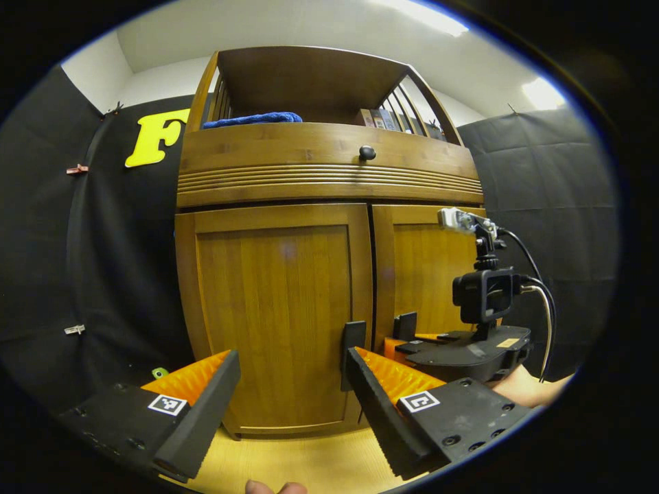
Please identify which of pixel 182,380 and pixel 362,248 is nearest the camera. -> Pixel 182,380.
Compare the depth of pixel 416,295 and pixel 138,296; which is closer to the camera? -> Pixel 416,295.
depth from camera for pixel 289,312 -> 28.8 cm.
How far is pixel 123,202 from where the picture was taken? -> 50.4 cm.
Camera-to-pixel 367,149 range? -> 29.1 cm.
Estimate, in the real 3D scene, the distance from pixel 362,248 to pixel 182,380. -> 27.5 cm.
